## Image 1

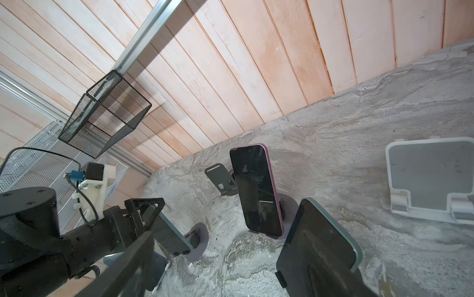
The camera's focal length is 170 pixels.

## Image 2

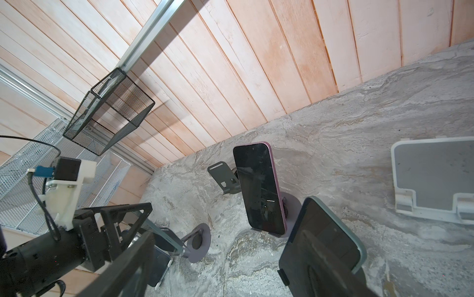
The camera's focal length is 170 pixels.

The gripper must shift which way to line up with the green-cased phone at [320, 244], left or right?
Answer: Right
